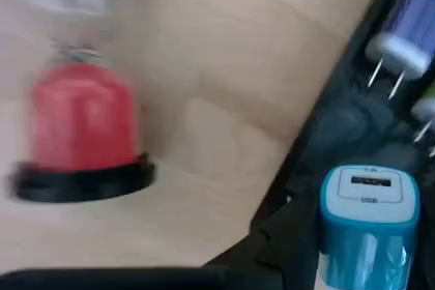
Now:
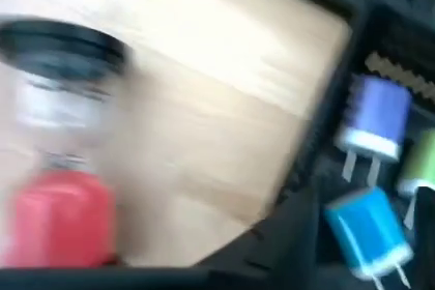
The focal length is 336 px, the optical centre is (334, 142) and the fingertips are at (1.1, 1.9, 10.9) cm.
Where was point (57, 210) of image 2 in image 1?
[78, 104]
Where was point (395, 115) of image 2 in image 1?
[433, 31]
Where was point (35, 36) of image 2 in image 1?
out of view
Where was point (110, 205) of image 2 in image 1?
[132, 104]
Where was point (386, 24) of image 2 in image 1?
out of view
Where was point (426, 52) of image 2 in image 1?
out of view
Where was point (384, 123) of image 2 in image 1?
[420, 38]
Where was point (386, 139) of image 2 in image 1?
[421, 55]
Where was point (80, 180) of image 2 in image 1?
[100, 76]
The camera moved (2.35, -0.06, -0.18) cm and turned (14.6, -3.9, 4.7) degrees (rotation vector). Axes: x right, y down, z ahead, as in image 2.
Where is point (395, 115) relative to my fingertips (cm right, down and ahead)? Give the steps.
In image 1: (433, 31)
Lens distortion: small
Corrected for the turn = (433, 31) rotated by (-14.6, 3.9, -4.7) degrees = (447, 111)
Parallax in x = 447 - 395 = 52 px
Pixels from centre = 447 - 334 = 113 px
Depth = (focal length * move right - pixels from centre * move ahead) / parallax = (336 * 2.35 - 113 * (-0.18)) / 52 = (789.6 - (-20.34)) / 52 = 809.94 / 52 = 15.6 cm
Right of the camera = (x - centre x) * depth / focal length = (395 - 334) * 15.6 / 336 = 2.8 cm
Down from the camera = (y - centre y) * depth / focal length = (115 - 142) * 15.6 / 336 = -1.3 cm
Offset = (right, down, depth) - fingertips = (2.8, -1.3, 15.6) - (1.1, 1.9, 10.9) = (1.7, -3.2, 4.7) cm
Would the fingertips close on that exact spot? no
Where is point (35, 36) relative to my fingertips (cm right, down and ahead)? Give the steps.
In image 1: out of view, so can't triangulate
Depth by eye ~ 12.4 cm
Right of the camera = (x - centre x) * depth / focal length = (35 - 334) * 12.4 / 336 = -11.0 cm
Down from the camera = (y - centre y) * depth / focal length = (36 - 142) * 12.4 / 336 = -3.9 cm
Offset = (right, down, depth) - fingertips = (-11.0, -3.9, 12.4) - (1.1, 1.9, 10.9) = (-12.1, -5.8, 1.5) cm
Would the fingertips close on that exact spot? no
